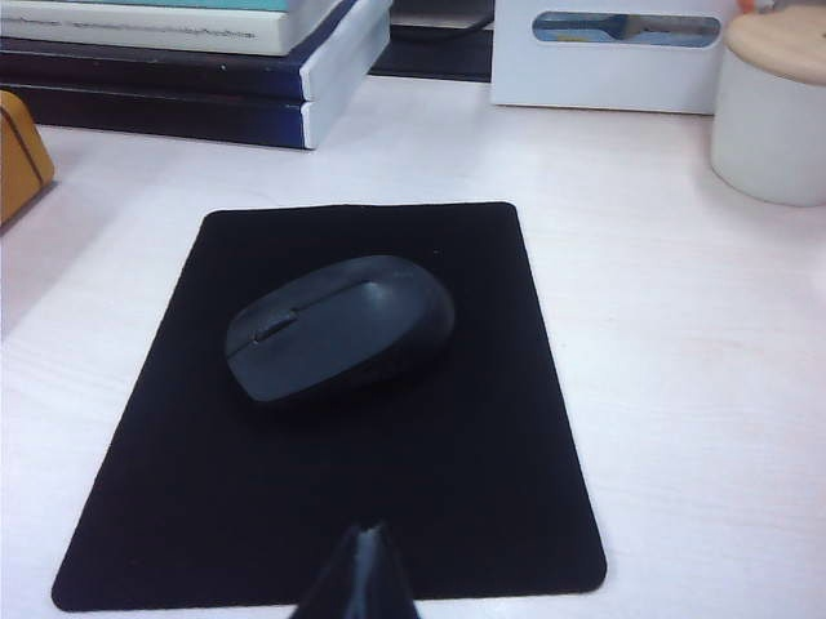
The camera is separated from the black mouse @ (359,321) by 9.3 inches.
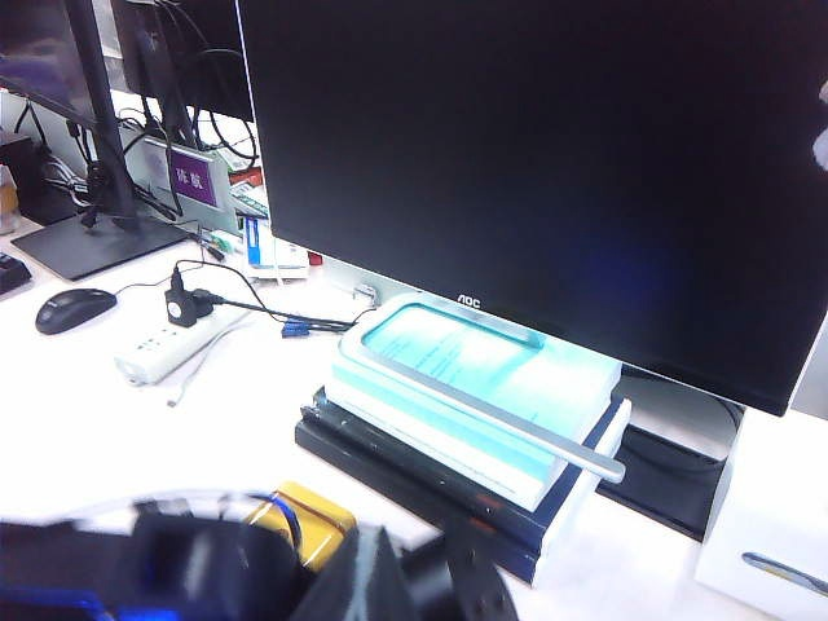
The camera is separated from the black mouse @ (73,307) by 33.4 inches.
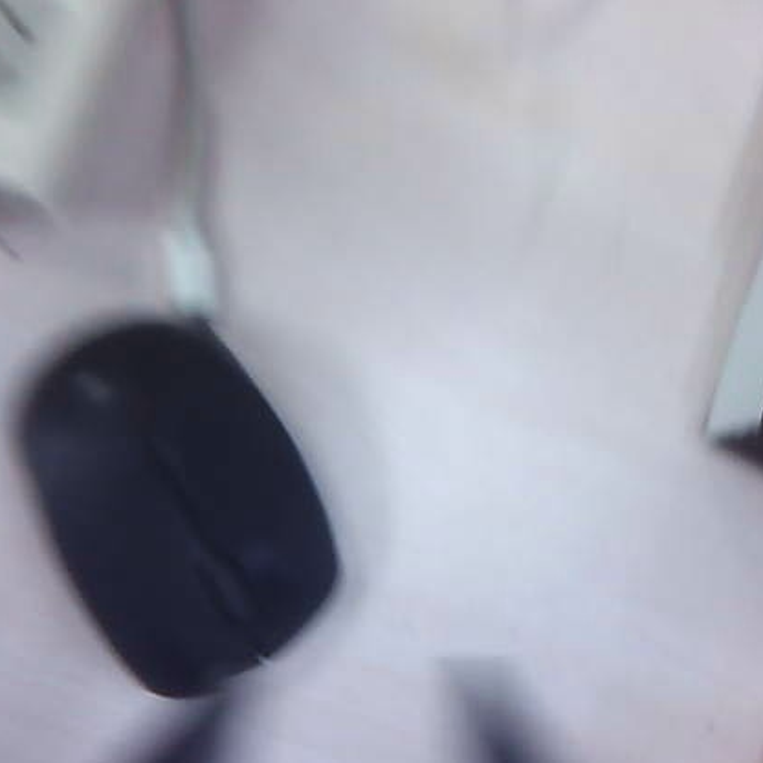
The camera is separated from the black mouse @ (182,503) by 7.9 inches.
